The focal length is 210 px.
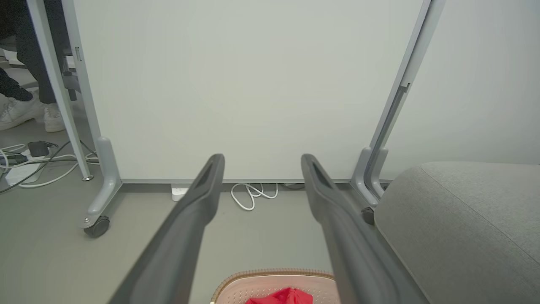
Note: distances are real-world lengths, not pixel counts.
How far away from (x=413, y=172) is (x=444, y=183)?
86 mm

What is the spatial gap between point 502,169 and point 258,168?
724mm

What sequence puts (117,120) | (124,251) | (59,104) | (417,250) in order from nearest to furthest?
(417,250)
(124,251)
(117,120)
(59,104)

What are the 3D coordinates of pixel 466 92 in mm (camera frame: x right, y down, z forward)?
(768, -210, 778)

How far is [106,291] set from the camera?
476 millimetres

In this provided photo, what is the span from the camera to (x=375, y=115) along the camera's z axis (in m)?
0.78

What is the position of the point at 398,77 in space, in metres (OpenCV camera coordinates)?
(0.446, -0.241, 0.714)

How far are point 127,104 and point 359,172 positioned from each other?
0.90 metres

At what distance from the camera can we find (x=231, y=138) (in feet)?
2.37

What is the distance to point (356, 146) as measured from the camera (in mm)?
832

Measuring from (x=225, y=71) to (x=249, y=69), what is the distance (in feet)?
0.23

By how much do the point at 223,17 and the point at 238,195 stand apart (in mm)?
623

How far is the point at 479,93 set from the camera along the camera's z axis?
2.588 ft

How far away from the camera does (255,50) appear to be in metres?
0.60

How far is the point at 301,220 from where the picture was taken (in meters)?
0.77

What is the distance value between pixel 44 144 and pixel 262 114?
3.323 ft

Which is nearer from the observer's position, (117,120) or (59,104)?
(117,120)

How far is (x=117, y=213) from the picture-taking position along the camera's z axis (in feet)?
2.25

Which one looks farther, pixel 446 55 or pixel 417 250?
pixel 446 55

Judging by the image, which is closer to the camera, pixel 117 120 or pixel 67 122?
pixel 117 120

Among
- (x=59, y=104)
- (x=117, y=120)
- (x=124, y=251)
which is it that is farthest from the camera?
(x=59, y=104)

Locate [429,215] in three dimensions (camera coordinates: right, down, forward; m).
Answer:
(0.364, 0.160, 0.462)

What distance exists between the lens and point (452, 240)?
0.41m
